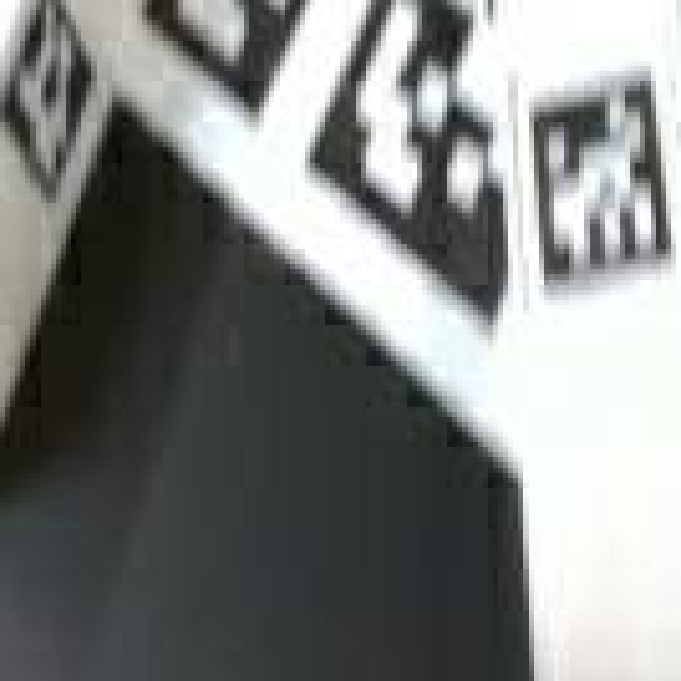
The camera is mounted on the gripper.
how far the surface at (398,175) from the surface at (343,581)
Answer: Approximately 2.0 in.
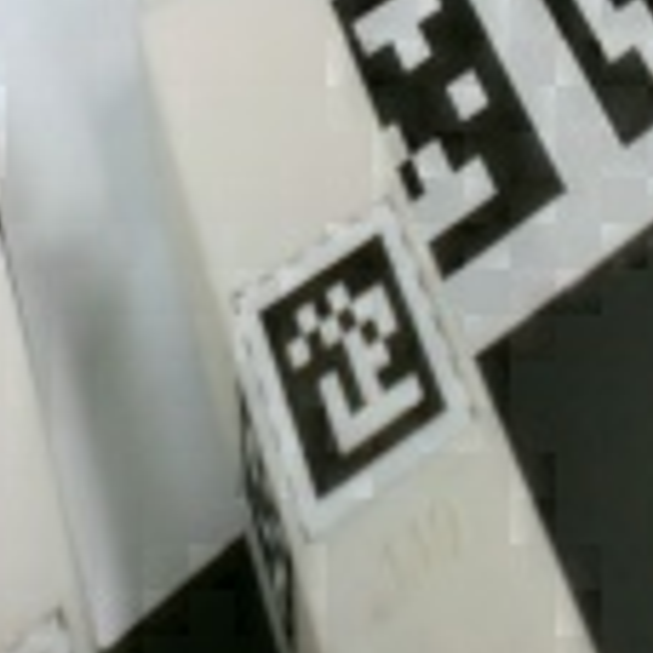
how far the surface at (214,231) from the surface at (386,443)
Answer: Approximately 1.3 in.
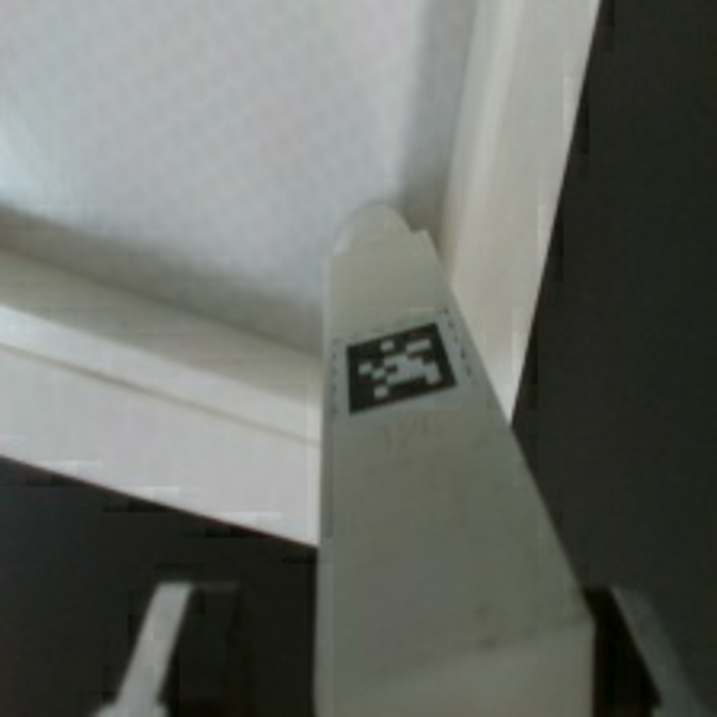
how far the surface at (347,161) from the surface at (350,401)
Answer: Approximately 3.3 in.
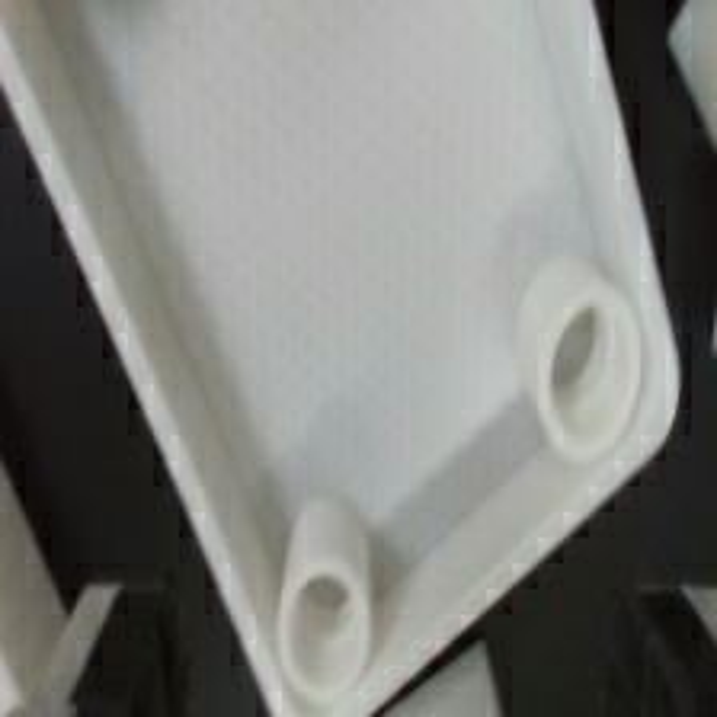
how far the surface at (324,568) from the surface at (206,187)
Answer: Approximately 3.3 in.
